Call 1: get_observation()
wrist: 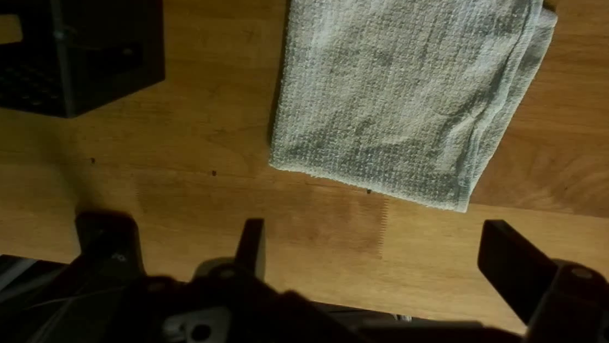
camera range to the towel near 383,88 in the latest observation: 0.351m
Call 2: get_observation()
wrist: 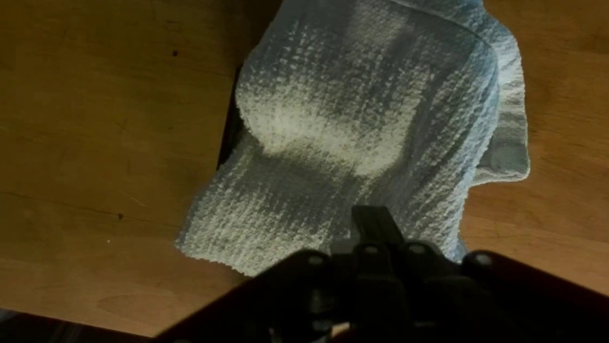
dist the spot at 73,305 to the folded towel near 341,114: 0.404m
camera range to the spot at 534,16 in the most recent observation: 0.310m
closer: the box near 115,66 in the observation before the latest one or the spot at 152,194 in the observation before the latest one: the box near 115,66 in the observation before the latest one
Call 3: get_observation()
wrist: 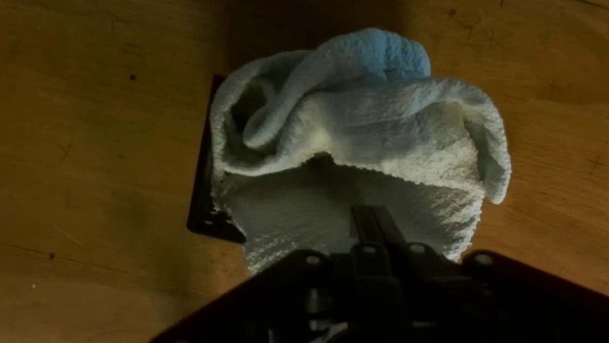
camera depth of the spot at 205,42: 0.311m
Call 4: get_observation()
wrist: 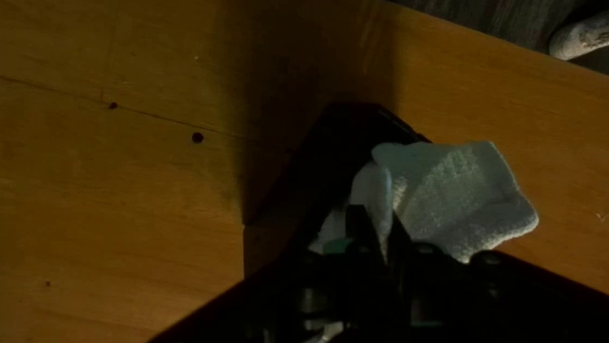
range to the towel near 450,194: 0.168m
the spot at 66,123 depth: 0.320m
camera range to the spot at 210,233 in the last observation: 0.353m
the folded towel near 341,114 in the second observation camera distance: 0.199m
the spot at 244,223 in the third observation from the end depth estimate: 0.213m
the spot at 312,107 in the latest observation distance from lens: 0.346m
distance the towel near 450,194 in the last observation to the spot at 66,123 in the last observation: 0.297m
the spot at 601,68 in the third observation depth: 0.317m
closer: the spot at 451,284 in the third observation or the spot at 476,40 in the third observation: the spot at 451,284 in the third observation
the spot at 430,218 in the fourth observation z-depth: 0.166m
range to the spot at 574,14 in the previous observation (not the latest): 0.309m
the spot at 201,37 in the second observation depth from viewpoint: 0.327m
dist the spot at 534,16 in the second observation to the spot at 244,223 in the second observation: 0.270m
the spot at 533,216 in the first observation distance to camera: 0.385m
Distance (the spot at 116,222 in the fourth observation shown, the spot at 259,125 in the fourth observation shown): 0.147m
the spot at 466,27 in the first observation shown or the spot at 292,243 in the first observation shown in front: the spot at 466,27 in the first observation shown
